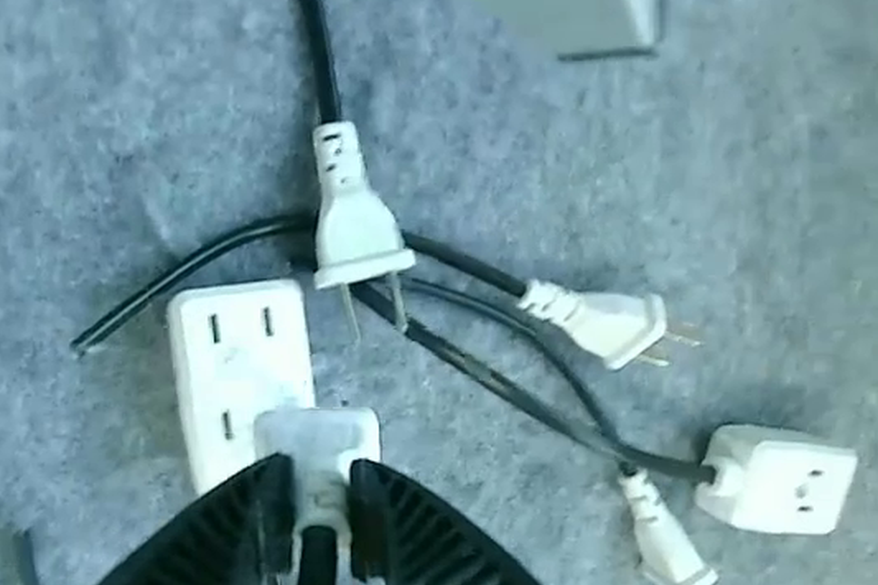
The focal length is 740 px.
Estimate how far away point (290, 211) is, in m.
0.184
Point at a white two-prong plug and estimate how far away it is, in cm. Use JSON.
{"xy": [312, 439], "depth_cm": 13.5}
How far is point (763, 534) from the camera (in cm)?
25.7
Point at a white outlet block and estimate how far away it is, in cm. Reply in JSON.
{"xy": [239, 366], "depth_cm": 16.7}
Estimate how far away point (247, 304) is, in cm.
16.6
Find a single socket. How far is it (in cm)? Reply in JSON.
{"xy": [781, 482], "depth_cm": 22.7}
